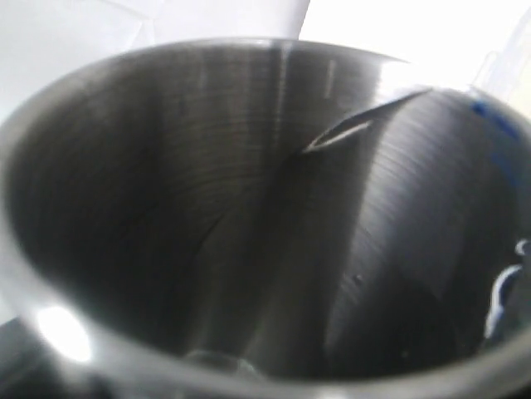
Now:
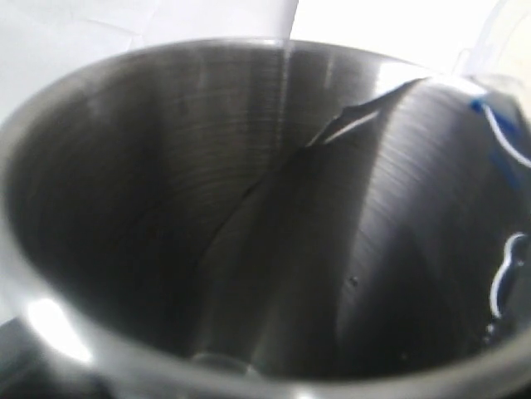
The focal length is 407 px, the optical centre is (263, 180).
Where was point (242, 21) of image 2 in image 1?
[253, 15]
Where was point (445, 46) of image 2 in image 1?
[456, 55]
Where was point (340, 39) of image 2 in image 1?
[350, 41]
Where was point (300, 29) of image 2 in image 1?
[310, 28]
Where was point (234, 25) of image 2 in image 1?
[245, 18]
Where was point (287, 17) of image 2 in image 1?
[298, 14]
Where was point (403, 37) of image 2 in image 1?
[414, 44]
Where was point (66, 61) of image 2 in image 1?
[75, 39]
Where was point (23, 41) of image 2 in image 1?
[33, 16]
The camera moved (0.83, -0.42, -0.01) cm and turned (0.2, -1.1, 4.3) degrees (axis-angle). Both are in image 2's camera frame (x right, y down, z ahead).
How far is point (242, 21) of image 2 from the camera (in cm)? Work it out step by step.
Same point in image 1: (253, 15)
Lens distortion: small
Without the rotation = (253, 15) rotated by (-0.2, 1.1, -4.3) degrees = (249, 18)
Disparity in x = 249 - 242 = 7 px, too small to triangulate
Depth ≈ 49.9 cm
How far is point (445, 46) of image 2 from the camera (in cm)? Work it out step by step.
Same point in image 1: (456, 55)
Lens distortion: small
Without the rotation = (456, 55) rotated by (-0.2, 1.1, -4.3) degrees = (455, 41)
Disparity in x = 455 - 445 = 10 px
Pixels from centre = 455 - 263 = 192 px
Depth = (focal length * move right - pixels from centre * move ahead) / disparity = (407 * 0.83 - 192 * (-0.01)) / 10 = (337.81 - (-1.92)) / 10 = 339.73 / 10 = 34.0 cm
